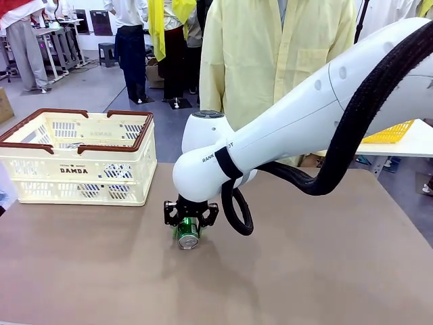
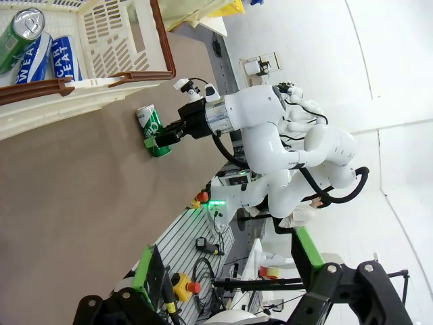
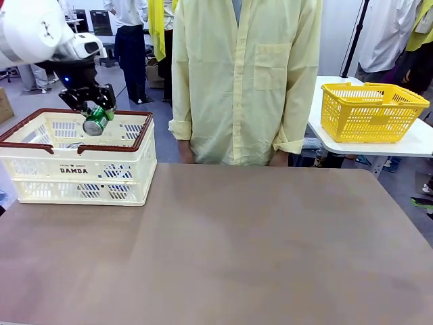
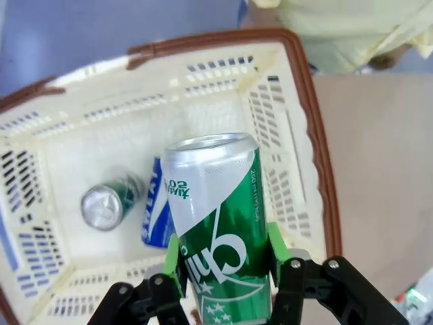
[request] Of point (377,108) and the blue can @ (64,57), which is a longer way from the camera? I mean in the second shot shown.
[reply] Point (377,108) is the more distant one.
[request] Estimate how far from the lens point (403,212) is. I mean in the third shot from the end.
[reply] Approximately 3.19 metres.
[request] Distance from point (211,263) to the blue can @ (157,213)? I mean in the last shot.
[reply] 0.25 metres or so.
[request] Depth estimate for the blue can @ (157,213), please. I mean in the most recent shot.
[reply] Estimated at 0.34 metres.
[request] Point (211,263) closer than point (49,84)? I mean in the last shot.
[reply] yes
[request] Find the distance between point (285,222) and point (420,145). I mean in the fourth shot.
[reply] Approximately 0.50 metres.
